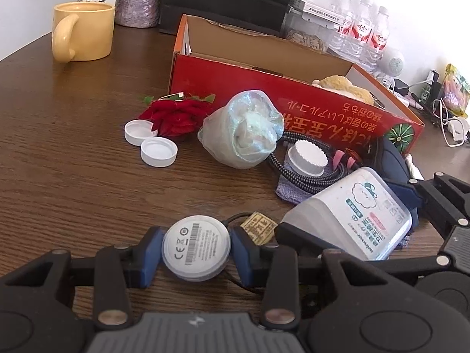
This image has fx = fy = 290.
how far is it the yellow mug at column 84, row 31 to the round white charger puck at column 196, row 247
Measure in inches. My estimate is 13.3 in.
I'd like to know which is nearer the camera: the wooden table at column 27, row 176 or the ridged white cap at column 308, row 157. The wooden table is nearer the lens.
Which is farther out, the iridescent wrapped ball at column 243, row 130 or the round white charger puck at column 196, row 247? That would be the iridescent wrapped ball.
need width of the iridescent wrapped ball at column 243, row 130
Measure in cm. 6.7 cm
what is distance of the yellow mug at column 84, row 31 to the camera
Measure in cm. Around 34.2 cm.
